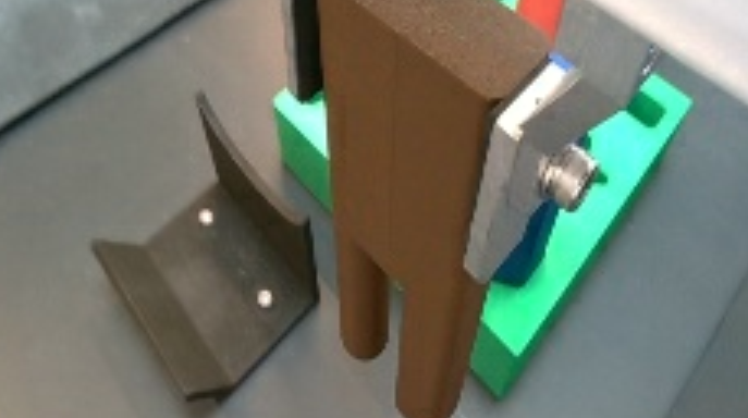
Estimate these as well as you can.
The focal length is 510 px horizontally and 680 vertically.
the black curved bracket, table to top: 5.8 cm
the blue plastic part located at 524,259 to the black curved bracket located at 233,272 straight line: 20.6 cm
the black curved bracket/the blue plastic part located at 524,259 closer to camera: the blue plastic part
